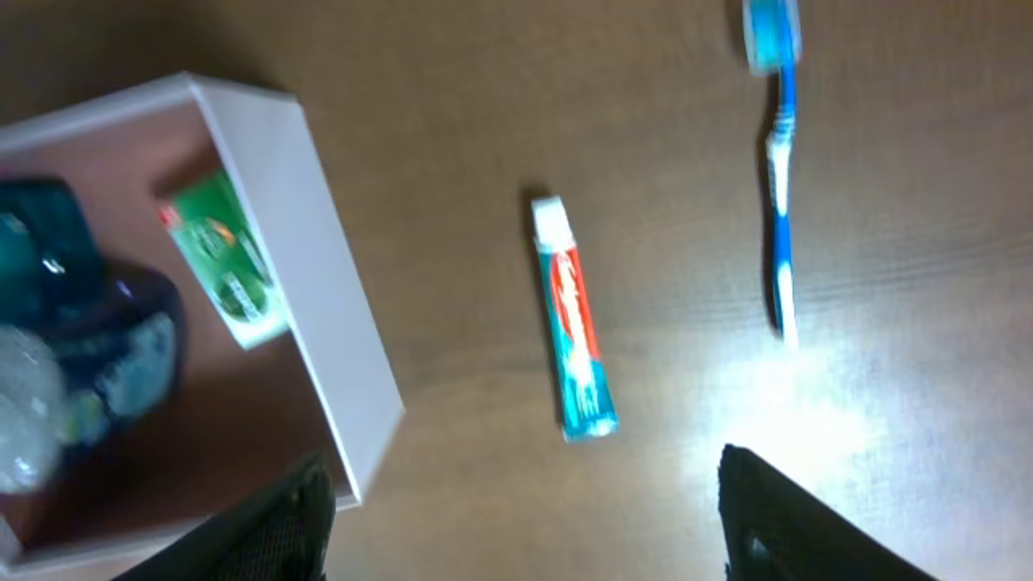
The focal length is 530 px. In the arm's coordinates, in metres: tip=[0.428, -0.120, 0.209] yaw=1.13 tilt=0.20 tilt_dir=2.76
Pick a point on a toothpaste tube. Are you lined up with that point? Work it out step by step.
Toothpaste tube: pixel (589, 417)
Where the gripper would land: (518, 263)
Error right in the image ~ 0.044 m
Error up in the image ~ -0.092 m
Image right, in the arm's axes = (cos(yaw), sin(yaw)) = (cos(1.13), sin(1.13)) = (0.427, 0.904)
Image up, in the arm's axes = (-sin(yaw), cos(yaw)) = (-0.904, 0.427)
Move = error right * image right + error up * image up = 0.044 * (0.427, 0.904) + (-0.092) * (-0.904, 0.427) = (0.102, 0.000) m
Target = tip + move = (0.428, -0.120) + (0.102, 0.000) = (0.530, -0.120) m
Length of the move = sqrt(0.102**2 + 0.000**2) = 0.102 m
Lined up (within 0.02 m)? 0.102 >= 0.02, so no
